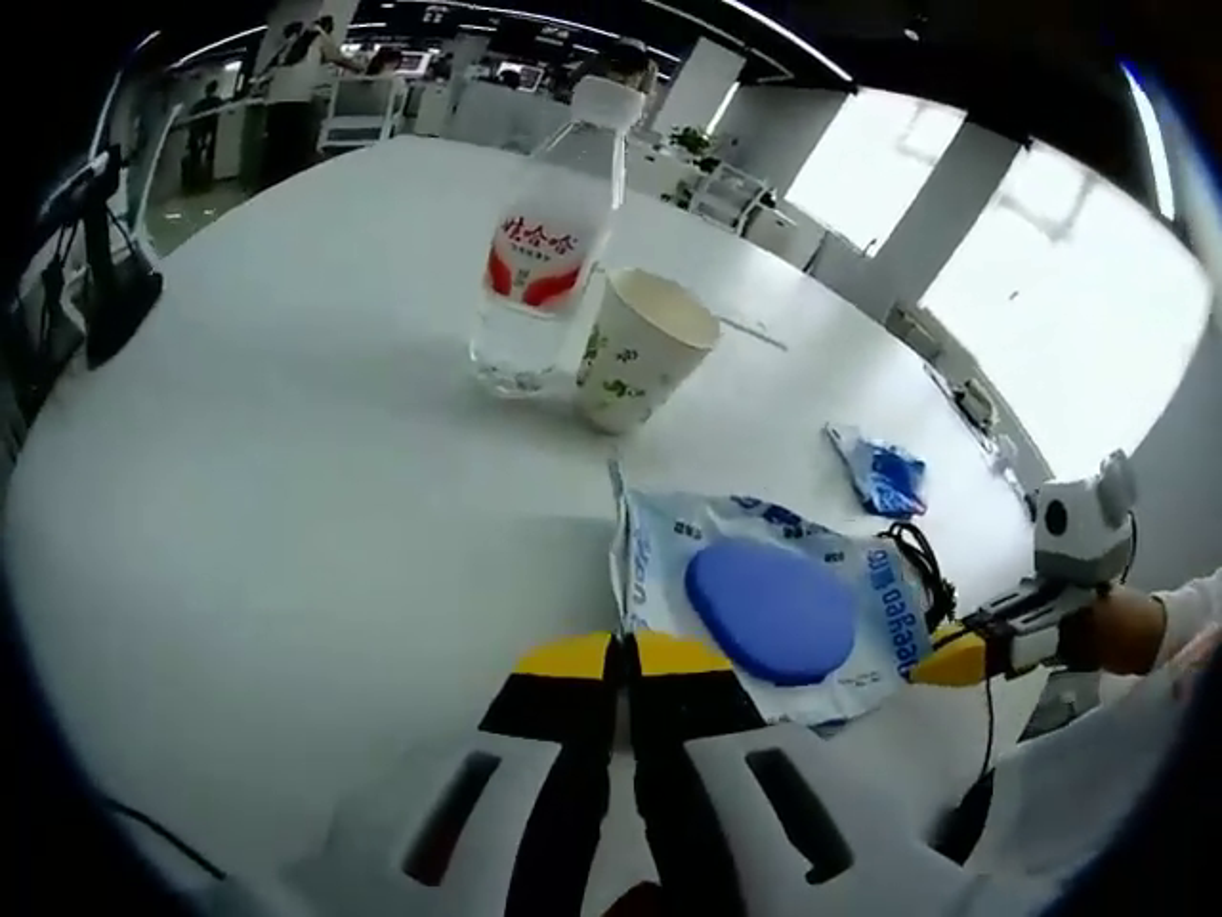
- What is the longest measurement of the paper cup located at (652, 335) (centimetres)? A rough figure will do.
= 10
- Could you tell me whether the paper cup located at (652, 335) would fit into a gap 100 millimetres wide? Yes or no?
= Yes.
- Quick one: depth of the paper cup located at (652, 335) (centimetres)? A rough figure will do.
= 19
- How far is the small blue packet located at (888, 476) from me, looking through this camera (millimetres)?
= 356
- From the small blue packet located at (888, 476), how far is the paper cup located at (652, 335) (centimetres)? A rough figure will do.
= 32
